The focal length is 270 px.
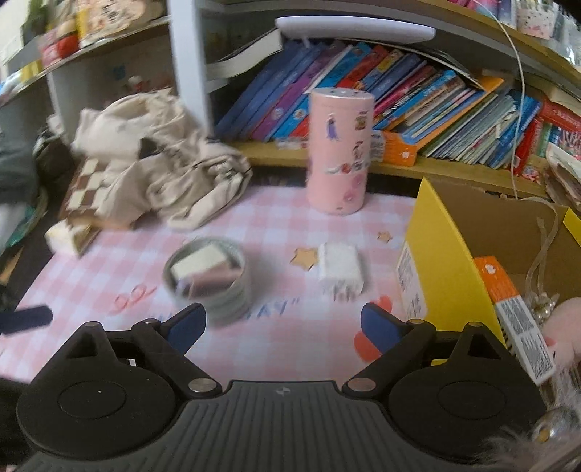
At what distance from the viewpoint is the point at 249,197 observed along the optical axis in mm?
415

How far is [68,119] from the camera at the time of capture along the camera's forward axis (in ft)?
1.563

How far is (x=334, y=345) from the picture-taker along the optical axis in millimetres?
230

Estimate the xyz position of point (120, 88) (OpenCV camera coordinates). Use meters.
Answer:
(-0.479, -0.457, 0.608)

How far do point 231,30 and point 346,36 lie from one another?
330 millimetres

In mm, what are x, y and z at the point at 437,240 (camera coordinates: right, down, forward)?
(121, -1, 184)

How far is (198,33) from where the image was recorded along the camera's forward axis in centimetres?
29.3

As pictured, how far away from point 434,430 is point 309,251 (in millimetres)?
286

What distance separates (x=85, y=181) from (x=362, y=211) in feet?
1.457

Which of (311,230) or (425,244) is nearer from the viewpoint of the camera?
(425,244)

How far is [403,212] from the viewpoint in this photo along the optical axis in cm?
37.9

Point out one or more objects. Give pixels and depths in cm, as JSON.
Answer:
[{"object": "pink sticker-covered canister", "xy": [340, 150], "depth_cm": 31.3}, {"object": "open yellow cardboard box", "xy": [436, 254], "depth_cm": 18.6}, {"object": "orange carton", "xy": [508, 309], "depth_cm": 17.5}, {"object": "small white packet", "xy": [341, 271], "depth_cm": 26.3}]

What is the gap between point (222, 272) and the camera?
0.248 meters

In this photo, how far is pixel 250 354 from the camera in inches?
8.86

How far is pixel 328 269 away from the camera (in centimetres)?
26.5

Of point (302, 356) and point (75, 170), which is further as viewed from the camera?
point (75, 170)

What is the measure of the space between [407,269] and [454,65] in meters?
0.400
